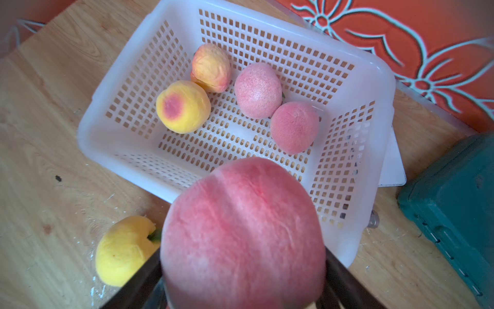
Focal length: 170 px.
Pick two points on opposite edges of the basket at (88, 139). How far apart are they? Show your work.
Actual size ~ 46.3 cm
Edges: (110, 68), (405, 175)
Size in pixels = sqrt((405 - 110)**2 + (175 - 68)**2) = 314 px
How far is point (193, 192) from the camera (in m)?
0.08
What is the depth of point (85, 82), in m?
0.35
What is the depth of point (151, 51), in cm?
26.5
